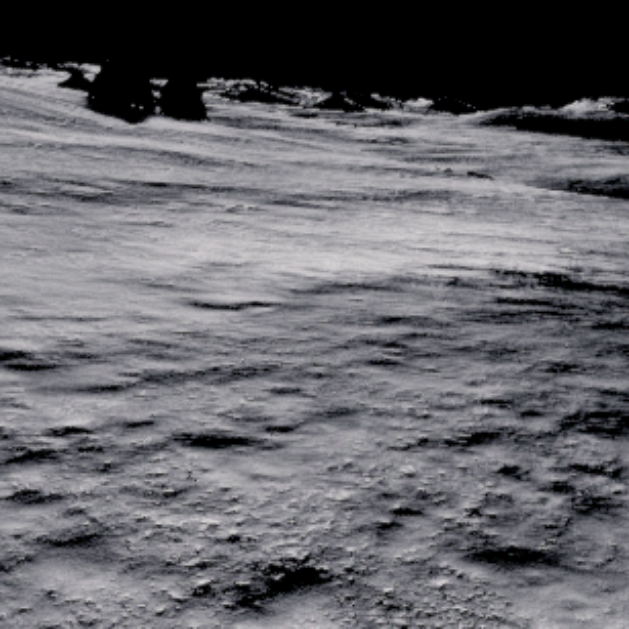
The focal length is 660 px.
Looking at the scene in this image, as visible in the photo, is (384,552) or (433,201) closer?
(384,552)

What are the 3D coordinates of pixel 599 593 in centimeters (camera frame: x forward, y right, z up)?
(597, 291, -284)

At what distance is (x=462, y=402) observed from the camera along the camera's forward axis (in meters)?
10.5

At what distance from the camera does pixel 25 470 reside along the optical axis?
834cm

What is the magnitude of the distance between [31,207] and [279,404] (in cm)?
1838

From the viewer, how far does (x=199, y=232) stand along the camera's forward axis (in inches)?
939

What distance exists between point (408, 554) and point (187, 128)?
72635 millimetres

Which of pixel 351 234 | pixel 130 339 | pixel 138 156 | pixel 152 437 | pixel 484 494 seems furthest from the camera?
pixel 138 156

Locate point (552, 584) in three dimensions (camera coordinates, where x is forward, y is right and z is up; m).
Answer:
(6.11, 2.44, -2.77)

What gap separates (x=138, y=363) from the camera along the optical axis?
1179 cm

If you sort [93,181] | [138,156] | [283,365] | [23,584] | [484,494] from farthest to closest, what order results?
[138,156], [93,181], [283,365], [484,494], [23,584]

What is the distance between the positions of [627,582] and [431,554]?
7.04ft

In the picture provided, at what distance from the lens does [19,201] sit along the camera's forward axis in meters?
26.7

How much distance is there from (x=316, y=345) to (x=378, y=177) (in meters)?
36.8

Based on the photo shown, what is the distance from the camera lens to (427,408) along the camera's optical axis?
10.2 metres

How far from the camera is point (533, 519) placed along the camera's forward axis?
23.8ft

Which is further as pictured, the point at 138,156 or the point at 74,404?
the point at 138,156

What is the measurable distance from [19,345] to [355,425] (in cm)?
630

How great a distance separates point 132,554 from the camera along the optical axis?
262 inches

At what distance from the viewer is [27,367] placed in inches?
452

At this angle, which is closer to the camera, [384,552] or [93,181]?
[384,552]

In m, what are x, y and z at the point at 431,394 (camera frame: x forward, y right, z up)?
(10.79, 1.97, -1.34)

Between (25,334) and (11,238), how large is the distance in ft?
28.7
